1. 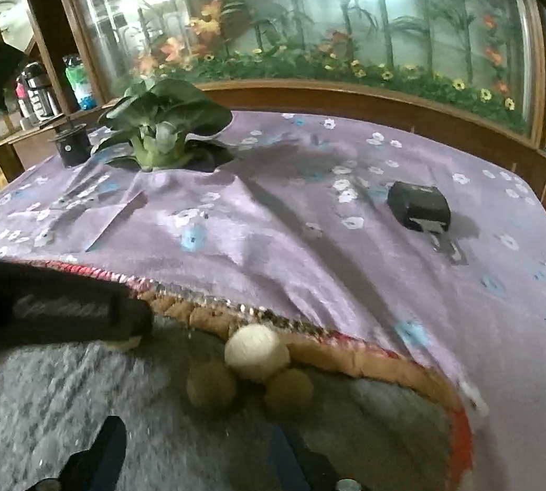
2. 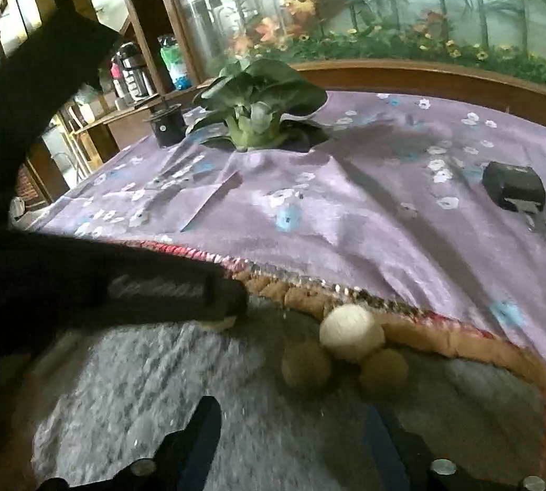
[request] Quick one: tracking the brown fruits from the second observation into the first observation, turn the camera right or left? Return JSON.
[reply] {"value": "left"}
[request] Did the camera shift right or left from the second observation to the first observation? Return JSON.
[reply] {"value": "right"}
